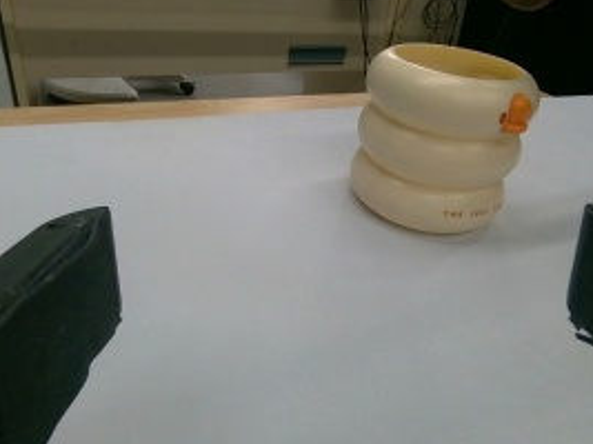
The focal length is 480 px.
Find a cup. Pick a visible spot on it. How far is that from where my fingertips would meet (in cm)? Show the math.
Where the fingertips would meet: at (332, 227), depth ≈ 11.4 cm
Cup: at (445, 136), depth ≈ 27.0 cm
Ahead = object depth - fingertip depth = 27.0 - 11.4 = 15.6 cm
Right of the fingertips ≈ 7.6 cm
Down from the fingertips ≈ -4.1 cm
Straight-line distance = sqrt(ahead^2 + right^2 + down^2) = sqrt(15.6^2 + 7.6^2 + (-4.1)^2) = 17.8 cm
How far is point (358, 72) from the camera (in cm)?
170.1
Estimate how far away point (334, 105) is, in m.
0.54
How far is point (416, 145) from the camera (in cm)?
27.8
